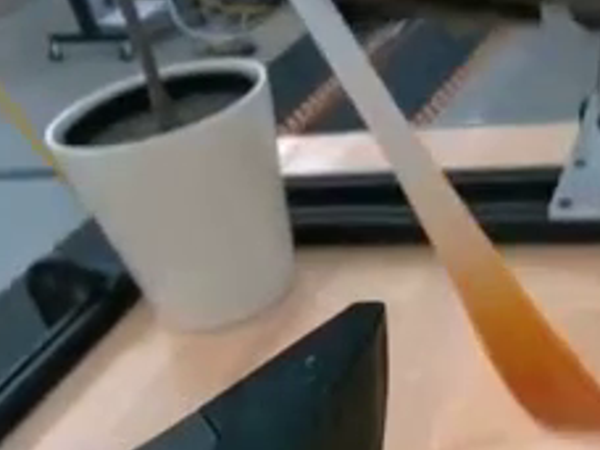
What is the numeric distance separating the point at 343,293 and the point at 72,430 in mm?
179

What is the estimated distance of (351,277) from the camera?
1.926ft

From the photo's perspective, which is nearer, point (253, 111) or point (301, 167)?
point (253, 111)

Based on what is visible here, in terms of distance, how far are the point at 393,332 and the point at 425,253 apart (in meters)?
0.08

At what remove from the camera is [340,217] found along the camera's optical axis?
2.051 feet

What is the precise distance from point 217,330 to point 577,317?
0.23 metres

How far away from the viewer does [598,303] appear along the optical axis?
480mm

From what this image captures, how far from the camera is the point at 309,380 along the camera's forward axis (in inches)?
3.27

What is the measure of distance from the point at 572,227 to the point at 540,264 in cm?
3.2

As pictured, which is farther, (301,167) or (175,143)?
(301,167)

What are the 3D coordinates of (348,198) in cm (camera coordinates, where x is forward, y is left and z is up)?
(65.7, -3.9, 2.0)

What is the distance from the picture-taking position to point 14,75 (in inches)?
193.85

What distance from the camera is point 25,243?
3.00 m

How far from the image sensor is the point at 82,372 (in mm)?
581

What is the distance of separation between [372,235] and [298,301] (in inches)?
2.91

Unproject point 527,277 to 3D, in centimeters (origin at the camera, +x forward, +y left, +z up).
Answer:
(52.5, -14.4, -3.4)

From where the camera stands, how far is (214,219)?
0.54 metres

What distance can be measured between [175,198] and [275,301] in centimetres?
10.7

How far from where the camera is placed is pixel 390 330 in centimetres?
52.4

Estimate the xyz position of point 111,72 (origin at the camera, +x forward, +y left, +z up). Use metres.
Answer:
(4.521, 0.908, 0.766)
